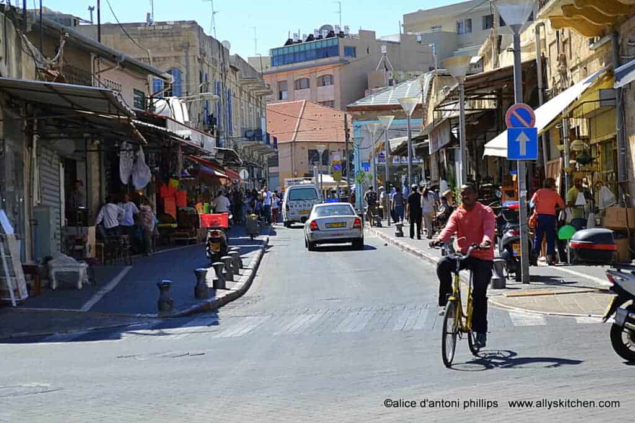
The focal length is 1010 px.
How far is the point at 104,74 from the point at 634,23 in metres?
18.2

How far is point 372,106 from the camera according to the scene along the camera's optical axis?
68938mm

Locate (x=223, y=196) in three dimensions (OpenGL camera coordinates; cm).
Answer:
(-373, 62, -3997)

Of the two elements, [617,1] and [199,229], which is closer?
[617,1]

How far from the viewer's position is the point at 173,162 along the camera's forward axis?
28625mm

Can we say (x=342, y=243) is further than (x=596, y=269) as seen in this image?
Yes

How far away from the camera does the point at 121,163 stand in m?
26.6

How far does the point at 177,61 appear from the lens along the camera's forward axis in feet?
171

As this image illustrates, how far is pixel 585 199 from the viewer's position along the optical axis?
66.9 ft

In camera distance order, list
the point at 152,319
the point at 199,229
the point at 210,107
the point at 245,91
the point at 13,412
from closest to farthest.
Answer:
the point at 13,412 → the point at 152,319 → the point at 199,229 → the point at 210,107 → the point at 245,91

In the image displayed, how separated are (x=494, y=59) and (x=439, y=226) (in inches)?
226

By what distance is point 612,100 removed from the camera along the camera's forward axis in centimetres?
1959

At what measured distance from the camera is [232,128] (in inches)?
2489

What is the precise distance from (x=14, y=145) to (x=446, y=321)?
12.6 metres

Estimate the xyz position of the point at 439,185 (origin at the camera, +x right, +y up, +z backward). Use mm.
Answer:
(5023, 1074, -41531)

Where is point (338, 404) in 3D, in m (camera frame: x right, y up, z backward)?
(0.15, -1.44, -7.52)

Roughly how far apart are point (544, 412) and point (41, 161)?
56.3 ft

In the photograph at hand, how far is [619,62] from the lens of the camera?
19078mm

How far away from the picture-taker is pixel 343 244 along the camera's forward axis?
33344 millimetres

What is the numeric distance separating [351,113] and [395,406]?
6478 cm

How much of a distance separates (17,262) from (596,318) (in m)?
9.43

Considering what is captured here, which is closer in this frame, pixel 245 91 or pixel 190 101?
pixel 190 101

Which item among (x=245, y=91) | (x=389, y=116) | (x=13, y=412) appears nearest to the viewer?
(x=13, y=412)
